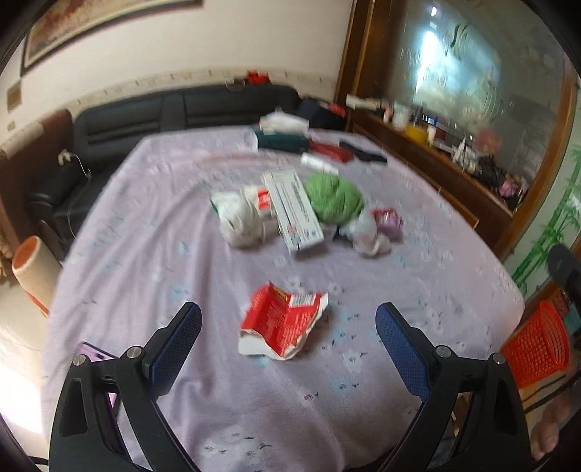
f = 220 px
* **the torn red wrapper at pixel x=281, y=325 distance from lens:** 23 centimeters.
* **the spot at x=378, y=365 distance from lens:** 21 centimeters.
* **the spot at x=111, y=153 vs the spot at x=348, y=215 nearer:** The spot at x=348, y=215.
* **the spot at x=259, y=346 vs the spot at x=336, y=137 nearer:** The spot at x=259, y=346.
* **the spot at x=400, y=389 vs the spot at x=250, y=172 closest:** The spot at x=400, y=389.
